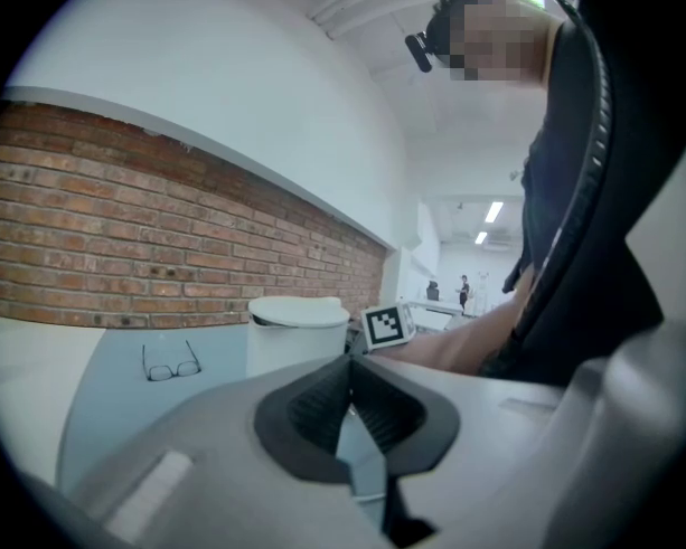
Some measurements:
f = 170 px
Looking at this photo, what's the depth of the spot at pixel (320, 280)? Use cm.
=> Approximately 106.3 cm.
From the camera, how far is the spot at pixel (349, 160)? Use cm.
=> The depth is 99.5 cm.
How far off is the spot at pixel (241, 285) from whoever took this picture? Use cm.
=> Around 65.1 cm.
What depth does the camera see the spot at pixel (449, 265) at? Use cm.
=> Close to 484.9 cm.
